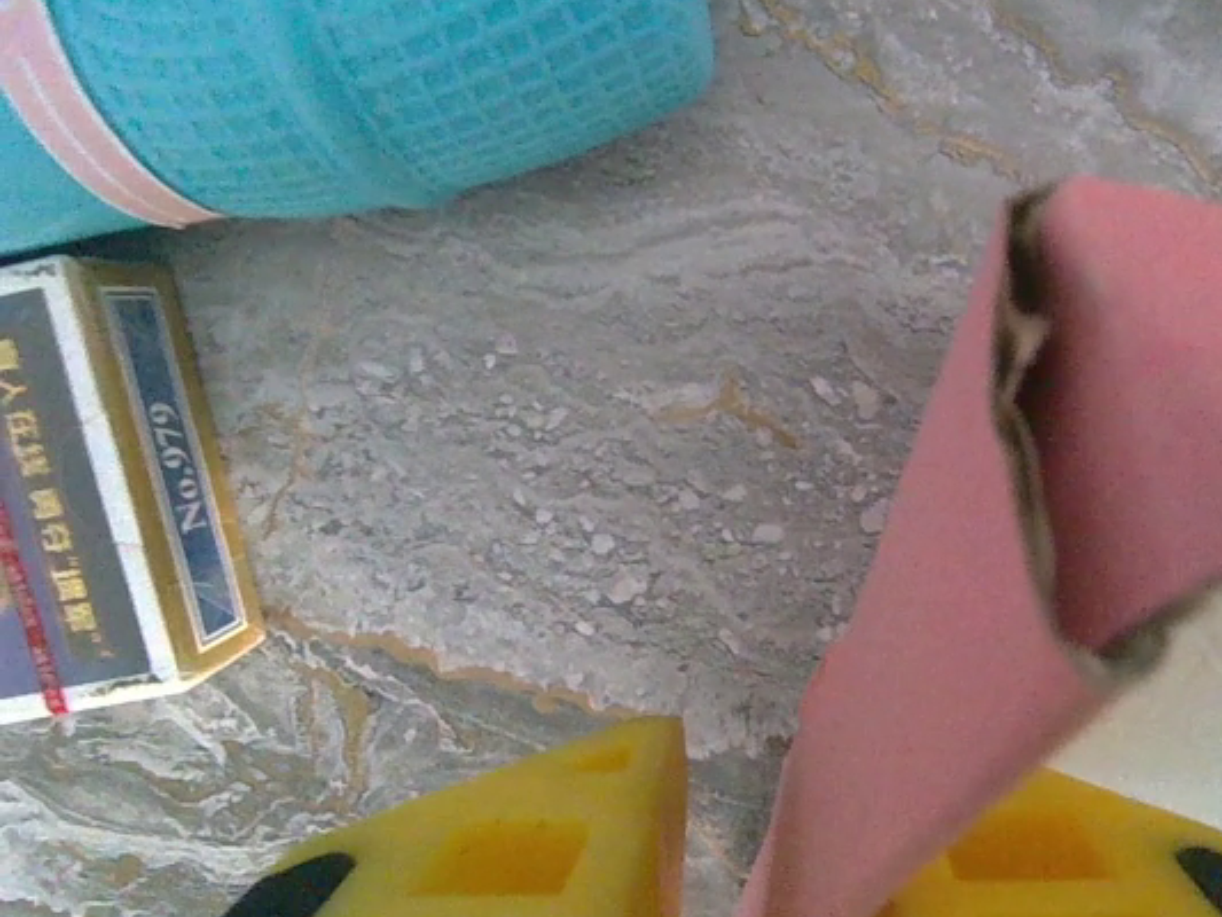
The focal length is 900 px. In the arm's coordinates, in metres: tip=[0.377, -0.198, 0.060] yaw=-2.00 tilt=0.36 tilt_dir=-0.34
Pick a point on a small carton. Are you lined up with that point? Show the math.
Small carton: at (115, 480)
Spot straight below the gripper: (767, 635)
Offset right in the image ≈ -0.085 m
Offset up in the image ≈ 0.026 m
Image right, in the arm's axes = (cos(yaw), sin(yaw)) = (cos(-2.00), sin(-2.00)) = (-0.416, -0.909)
Image up, in the arm's axes = (-sin(yaw), cos(yaw)) = (0.909, -0.416)
Move = offset right · image right + offset up · image up = -0.085 · (-0.416, -0.909) + 0.026 · (0.909, -0.416) = (0.059, 0.066) m
New position = tip + move = (0.377, -0.198) + (0.059, 0.066) = (0.436, -0.132) m
Distance to move = √(0.059² + 0.066²) = 0.089 m
Lined up (within 0.02 m)? 0.089 ≥ 0.02, so no
